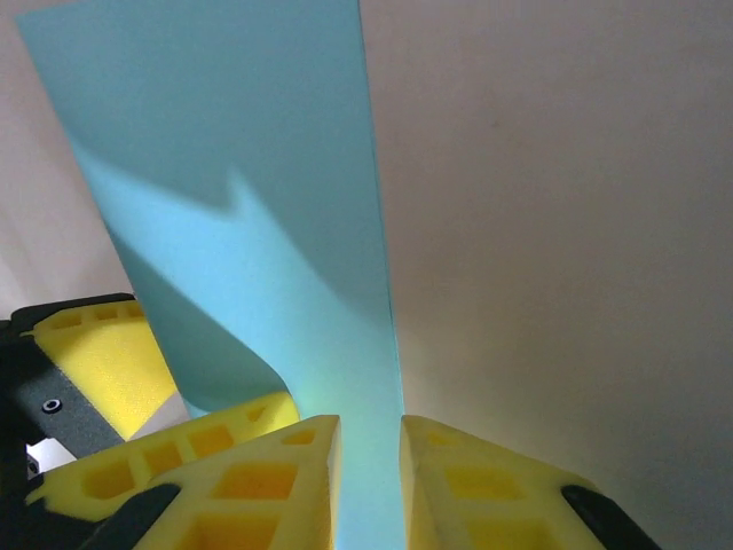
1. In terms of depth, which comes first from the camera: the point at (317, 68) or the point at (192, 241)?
the point at (317, 68)
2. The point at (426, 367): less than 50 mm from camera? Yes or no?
no
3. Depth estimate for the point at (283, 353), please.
126 mm
